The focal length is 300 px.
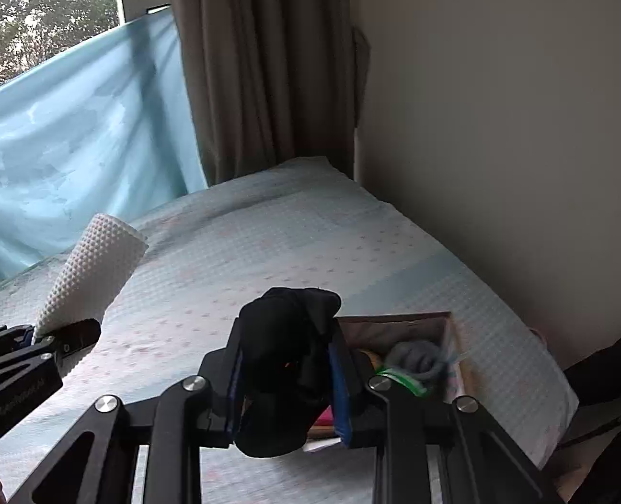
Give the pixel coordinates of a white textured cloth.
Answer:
(92, 271)

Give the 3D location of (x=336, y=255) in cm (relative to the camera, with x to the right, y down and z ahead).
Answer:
(5.4, 0.7, 62.3)

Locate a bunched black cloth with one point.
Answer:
[283, 357]

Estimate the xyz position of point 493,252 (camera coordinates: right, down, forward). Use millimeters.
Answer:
(459, 0, 636)

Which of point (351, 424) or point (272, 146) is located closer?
point (351, 424)

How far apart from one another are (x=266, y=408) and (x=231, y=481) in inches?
13.74

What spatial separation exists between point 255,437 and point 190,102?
2.850ft

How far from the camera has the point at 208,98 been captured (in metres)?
0.712

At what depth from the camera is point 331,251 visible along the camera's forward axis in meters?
0.631

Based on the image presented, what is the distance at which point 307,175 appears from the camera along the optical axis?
836 millimetres

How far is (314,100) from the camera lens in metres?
0.882

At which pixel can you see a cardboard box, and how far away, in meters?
(451, 333), 0.381 meters

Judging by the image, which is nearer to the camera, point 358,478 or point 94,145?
point 358,478

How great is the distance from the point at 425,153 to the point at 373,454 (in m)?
0.715

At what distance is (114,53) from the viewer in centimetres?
58.9

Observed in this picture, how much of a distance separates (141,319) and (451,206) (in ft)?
2.571

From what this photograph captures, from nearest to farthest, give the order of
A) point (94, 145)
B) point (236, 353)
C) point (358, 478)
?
point (236, 353) < point (358, 478) < point (94, 145)

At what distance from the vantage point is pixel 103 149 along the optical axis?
73.8 cm

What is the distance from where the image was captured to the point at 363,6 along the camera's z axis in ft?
2.125

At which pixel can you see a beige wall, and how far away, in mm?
(499, 118), 494 mm

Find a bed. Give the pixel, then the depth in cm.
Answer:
(283, 238), 66.4 cm

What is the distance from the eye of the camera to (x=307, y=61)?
79.7 centimetres
